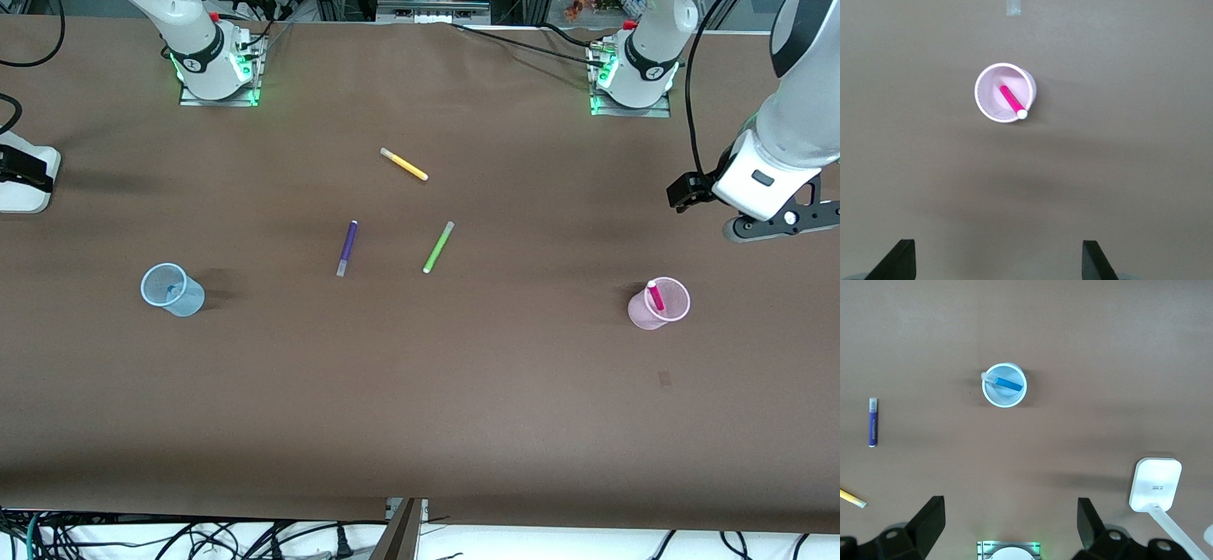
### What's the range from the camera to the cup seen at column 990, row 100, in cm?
I'd say 49.8 centimeters.

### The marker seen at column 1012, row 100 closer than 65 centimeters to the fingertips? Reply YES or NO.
YES

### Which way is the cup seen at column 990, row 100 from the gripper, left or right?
Hmm, left.

